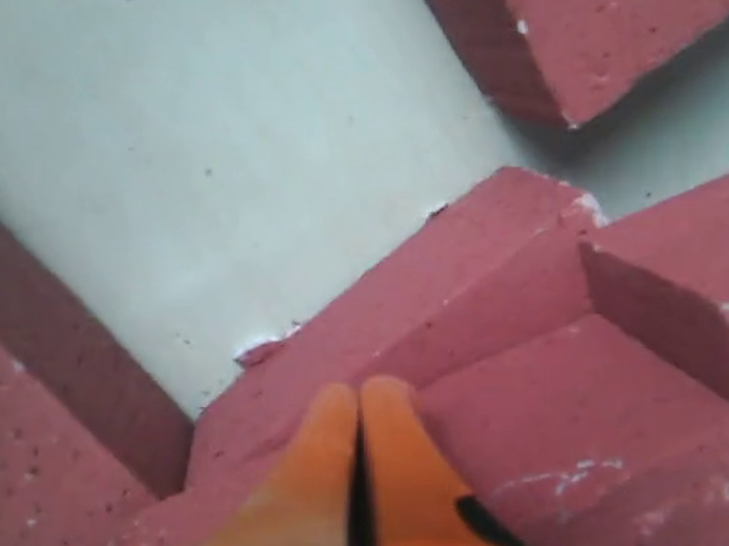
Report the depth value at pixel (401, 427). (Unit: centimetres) That's 9.8 cm.
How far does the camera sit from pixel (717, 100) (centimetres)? About 20.8 cm.
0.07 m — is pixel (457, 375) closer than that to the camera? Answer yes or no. no
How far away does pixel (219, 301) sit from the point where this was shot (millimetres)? Close to 197 mm.
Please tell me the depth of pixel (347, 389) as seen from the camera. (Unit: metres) 0.110 m, roughly.
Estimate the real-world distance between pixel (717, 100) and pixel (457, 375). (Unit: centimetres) It comes to 12.3 cm.
